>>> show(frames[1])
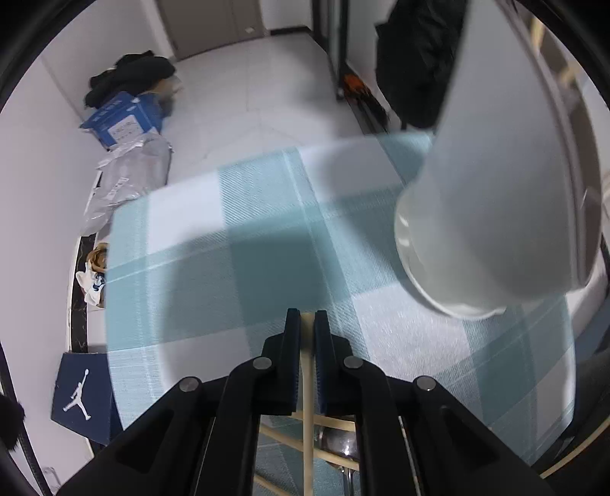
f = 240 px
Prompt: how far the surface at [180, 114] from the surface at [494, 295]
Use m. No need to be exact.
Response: 1.36 m

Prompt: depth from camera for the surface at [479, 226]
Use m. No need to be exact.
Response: 0.07 m

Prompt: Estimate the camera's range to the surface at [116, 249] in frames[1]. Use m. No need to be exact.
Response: 0.17 m

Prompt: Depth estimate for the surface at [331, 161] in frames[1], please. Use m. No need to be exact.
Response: 0.19 m

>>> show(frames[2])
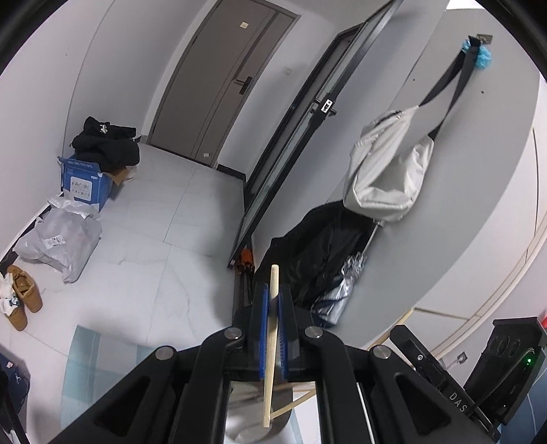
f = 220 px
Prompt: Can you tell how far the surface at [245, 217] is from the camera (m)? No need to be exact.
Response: 1.67 m

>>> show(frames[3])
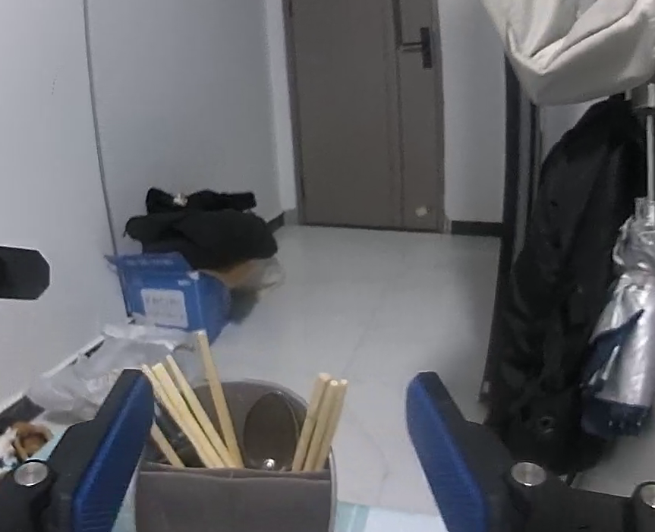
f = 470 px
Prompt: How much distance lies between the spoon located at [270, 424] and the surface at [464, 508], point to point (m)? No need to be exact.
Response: 0.18 m

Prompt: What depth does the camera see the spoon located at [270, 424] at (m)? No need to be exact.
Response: 0.25 m

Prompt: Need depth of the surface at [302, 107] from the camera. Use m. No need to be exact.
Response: 2.54 m

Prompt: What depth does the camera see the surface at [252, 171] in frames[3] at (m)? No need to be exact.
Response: 2.34 m

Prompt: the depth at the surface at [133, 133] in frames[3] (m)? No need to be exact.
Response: 1.44 m

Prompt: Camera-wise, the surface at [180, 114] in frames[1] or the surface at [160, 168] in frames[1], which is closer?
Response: the surface at [160, 168] in frames[1]

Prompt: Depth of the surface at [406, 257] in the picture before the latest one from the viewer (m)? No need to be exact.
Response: 0.44 m

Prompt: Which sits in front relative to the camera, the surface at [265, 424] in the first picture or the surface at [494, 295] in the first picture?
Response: the surface at [494, 295] in the first picture

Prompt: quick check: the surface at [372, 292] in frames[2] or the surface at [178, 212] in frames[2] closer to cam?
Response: the surface at [372, 292] in frames[2]

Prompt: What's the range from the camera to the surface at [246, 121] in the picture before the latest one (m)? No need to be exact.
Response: 2.16 m

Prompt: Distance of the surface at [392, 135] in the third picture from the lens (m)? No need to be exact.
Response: 2.43 m

